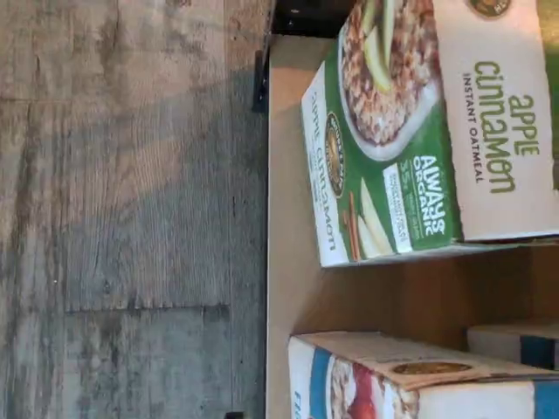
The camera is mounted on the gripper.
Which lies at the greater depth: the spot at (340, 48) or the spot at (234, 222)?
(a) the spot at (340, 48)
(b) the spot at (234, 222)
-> b
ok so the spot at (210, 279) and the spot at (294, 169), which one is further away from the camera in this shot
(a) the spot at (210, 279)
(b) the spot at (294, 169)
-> a
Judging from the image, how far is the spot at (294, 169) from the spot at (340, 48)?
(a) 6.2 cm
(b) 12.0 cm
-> b
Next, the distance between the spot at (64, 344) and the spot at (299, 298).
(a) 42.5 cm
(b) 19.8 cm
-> b
